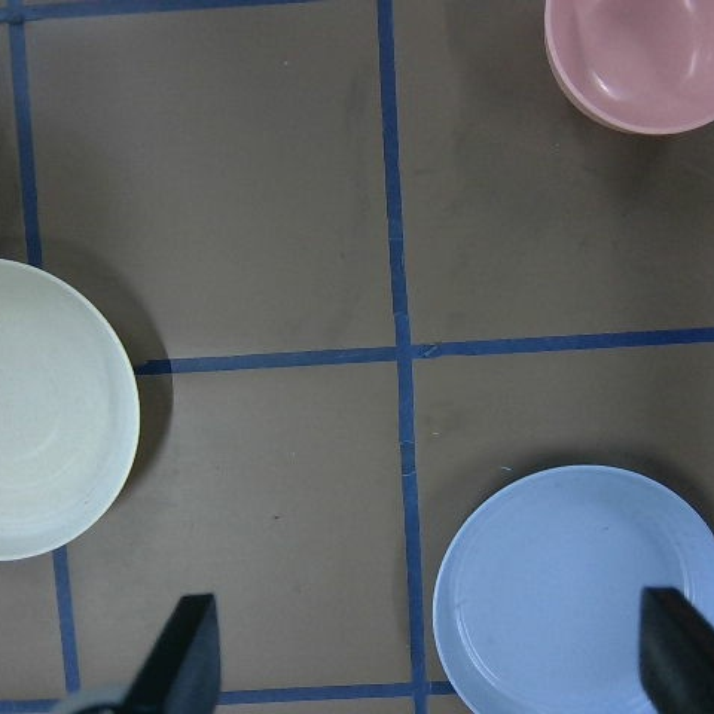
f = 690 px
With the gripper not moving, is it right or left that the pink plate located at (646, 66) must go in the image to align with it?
left
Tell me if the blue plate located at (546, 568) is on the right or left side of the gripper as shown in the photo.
right
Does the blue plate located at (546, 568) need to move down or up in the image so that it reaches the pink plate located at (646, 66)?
up
